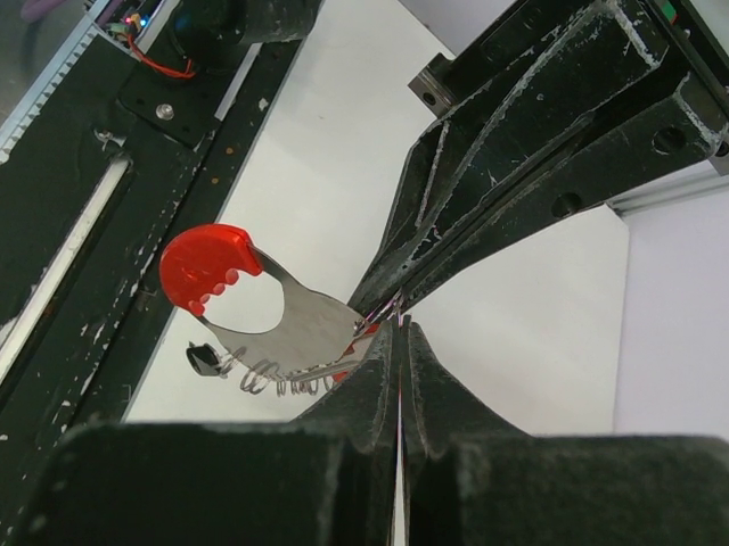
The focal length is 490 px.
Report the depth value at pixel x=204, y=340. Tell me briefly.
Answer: Somewhere near 43.8 cm.
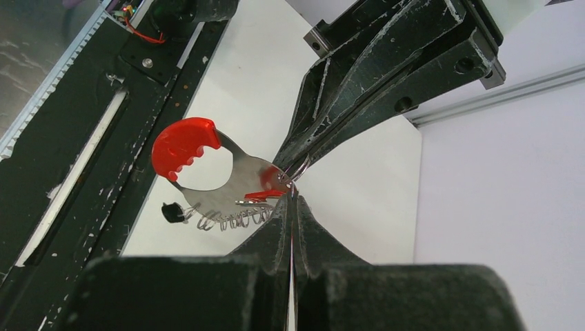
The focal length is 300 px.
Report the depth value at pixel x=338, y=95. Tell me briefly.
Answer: Somewhere near 15.6 cm.
